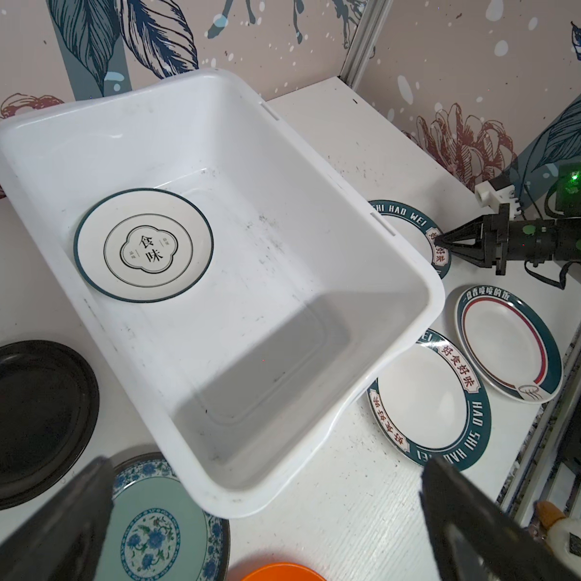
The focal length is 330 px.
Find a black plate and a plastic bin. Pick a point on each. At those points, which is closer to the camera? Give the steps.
Black plate: pixel (12, 418), depth: about 33.4 cm
Plastic bin: pixel (241, 364), depth: about 41.5 cm
Compare the depths: 33.4 < 41.5
Closer: black plate
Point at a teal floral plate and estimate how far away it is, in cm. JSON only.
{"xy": [167, 541], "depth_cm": 31.9}
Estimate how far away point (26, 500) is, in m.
0.301
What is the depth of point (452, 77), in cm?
68.2
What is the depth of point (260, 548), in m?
0.334
